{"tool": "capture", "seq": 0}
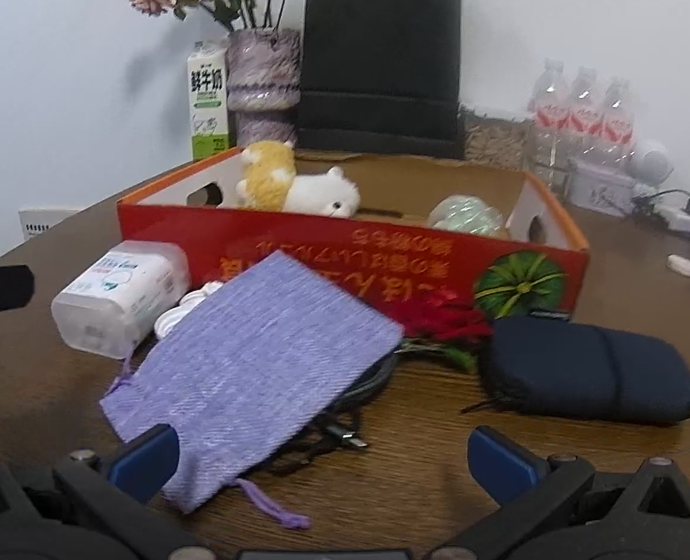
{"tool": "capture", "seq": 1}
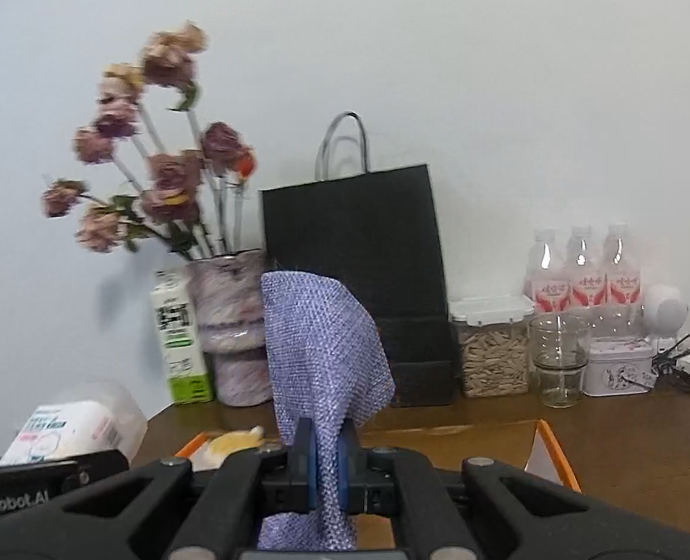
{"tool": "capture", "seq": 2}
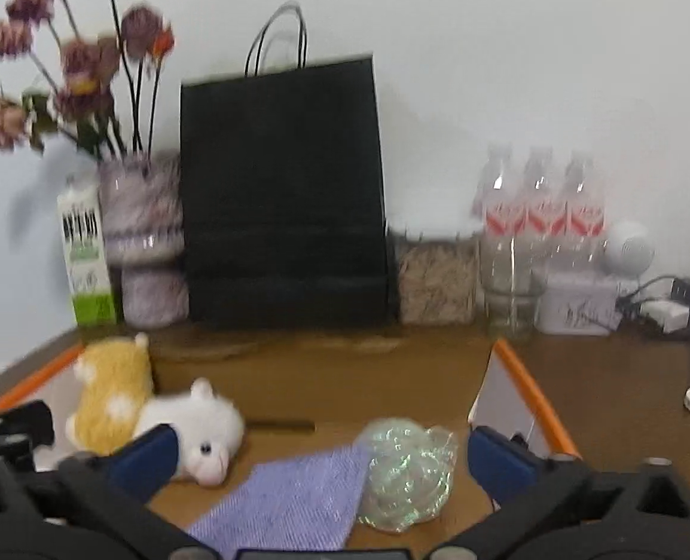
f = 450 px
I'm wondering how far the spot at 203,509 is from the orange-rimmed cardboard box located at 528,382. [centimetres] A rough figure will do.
21 cm.
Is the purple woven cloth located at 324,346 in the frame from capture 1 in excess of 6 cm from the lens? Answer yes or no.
Yes.
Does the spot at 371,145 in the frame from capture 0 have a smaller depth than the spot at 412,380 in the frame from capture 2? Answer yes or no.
No.
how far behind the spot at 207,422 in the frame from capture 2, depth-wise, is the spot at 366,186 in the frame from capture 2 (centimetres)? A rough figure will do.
24 cm.
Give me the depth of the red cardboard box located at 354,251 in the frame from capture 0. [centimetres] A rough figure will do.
28 cm.
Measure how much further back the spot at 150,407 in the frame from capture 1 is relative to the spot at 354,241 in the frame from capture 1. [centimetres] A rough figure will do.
26 cm.
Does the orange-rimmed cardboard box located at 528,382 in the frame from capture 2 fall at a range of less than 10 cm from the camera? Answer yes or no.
No.
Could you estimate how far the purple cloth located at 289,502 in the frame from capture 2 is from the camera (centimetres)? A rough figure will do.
22 cm.
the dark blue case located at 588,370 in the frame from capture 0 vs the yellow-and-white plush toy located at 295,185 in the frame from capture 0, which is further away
The yellow-and-white plush toy.
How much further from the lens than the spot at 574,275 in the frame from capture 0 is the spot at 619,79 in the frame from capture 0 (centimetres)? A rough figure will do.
35 cm.
